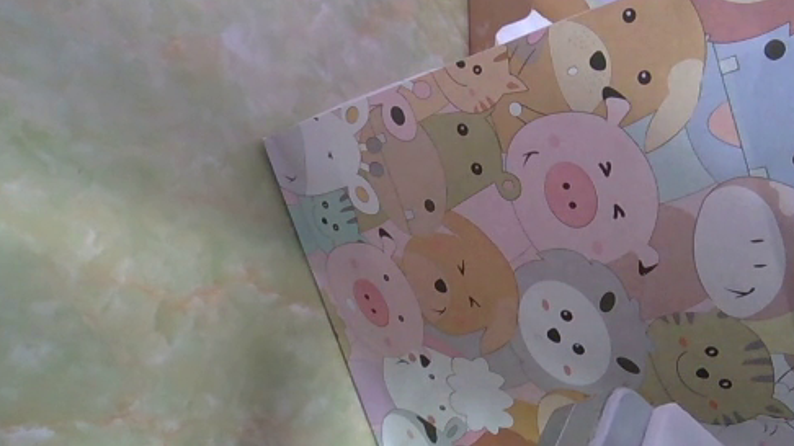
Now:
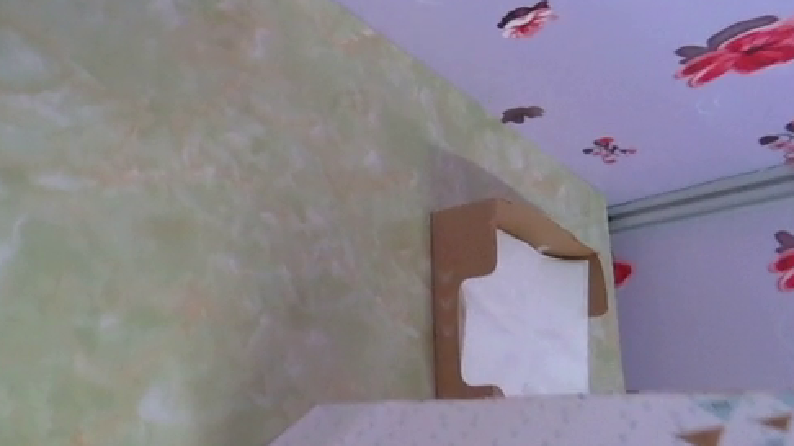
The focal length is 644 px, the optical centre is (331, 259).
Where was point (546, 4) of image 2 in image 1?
out of view
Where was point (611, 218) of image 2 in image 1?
hidden
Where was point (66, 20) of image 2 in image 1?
out of view
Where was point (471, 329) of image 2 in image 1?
hidden
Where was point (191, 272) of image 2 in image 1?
out of view
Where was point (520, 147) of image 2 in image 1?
out of view
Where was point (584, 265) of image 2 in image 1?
hidden
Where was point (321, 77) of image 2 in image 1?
out of view
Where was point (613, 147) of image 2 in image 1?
out of view
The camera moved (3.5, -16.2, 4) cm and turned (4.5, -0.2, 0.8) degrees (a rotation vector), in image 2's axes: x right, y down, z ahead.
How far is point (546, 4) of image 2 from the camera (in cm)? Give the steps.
Same point in image 1: out of view, so can't triangulate
Depth by eye ≈ 48.3 cm
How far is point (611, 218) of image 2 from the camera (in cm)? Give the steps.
Same point in image 1: hidden, so can't triangulate
Depth by eye ≈ 86.5 cm
